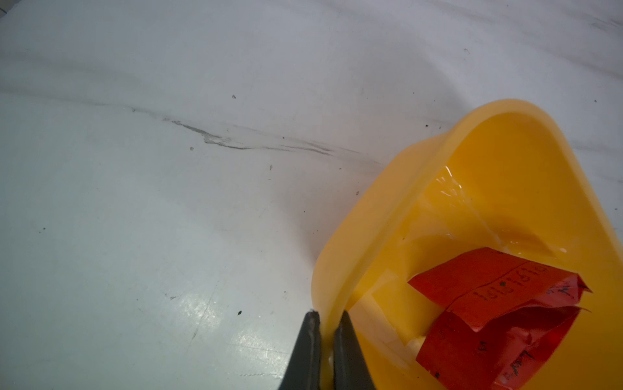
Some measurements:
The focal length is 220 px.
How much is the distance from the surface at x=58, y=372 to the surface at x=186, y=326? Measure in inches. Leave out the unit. 2.9
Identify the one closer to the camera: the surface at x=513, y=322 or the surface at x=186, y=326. surface at x=513, y=322
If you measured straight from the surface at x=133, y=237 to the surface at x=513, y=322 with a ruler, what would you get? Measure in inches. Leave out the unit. 9.0
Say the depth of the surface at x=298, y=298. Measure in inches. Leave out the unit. 6.5
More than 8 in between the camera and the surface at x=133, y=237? no
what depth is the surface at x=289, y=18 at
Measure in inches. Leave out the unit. 6.4
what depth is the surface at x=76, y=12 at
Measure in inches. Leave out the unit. 5.3
